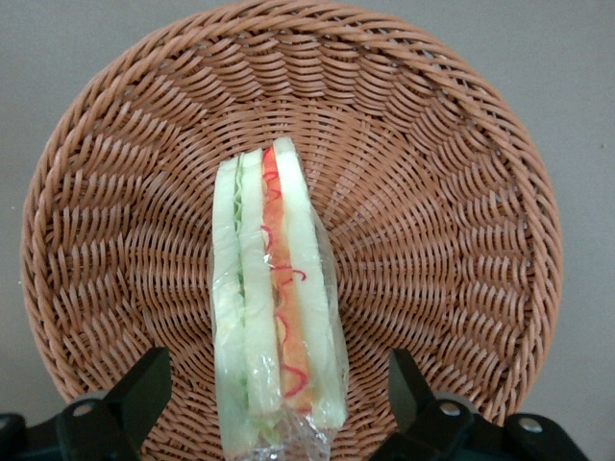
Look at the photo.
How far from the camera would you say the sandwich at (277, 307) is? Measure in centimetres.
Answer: I'd say 15 centimetres.
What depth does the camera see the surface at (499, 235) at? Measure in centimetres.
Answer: That's 21 centimetres.
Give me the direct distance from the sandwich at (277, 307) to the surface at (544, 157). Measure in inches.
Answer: Straight line: 8 inches.
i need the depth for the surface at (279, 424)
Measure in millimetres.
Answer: About 133 millimetres from the camera.
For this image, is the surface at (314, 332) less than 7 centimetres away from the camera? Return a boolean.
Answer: false
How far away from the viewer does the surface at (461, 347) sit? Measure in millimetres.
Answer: 236 millimetres, roughly.
